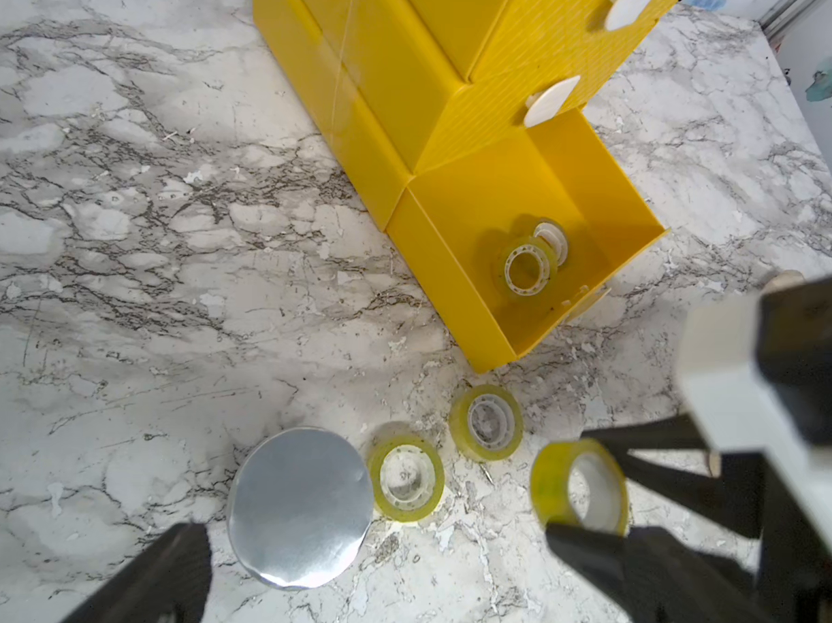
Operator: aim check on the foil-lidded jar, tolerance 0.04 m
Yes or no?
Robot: no
